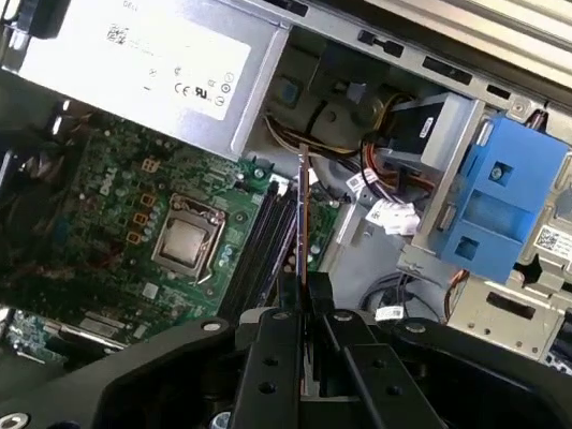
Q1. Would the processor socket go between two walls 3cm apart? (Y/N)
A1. N

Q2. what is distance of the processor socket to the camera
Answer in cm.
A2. 37.9cm

